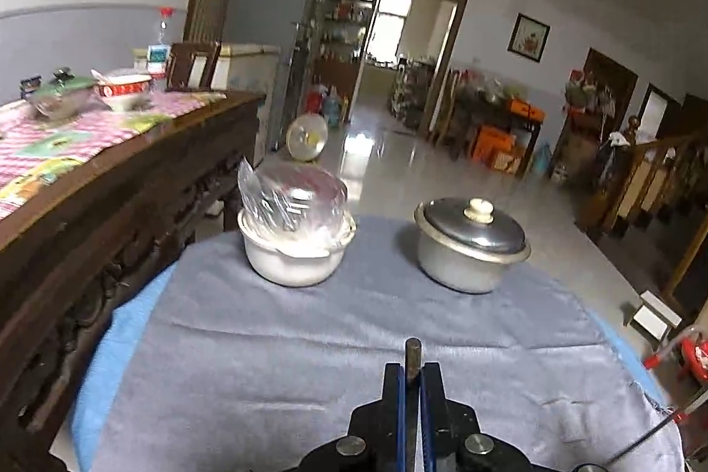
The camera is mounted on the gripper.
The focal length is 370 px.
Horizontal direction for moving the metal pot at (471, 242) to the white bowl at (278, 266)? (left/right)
left
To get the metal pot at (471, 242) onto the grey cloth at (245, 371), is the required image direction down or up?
down
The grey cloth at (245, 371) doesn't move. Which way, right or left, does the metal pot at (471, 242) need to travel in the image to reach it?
left
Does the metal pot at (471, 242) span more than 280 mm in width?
no
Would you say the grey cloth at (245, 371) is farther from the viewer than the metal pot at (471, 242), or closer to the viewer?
closer
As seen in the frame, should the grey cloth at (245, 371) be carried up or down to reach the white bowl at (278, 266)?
up
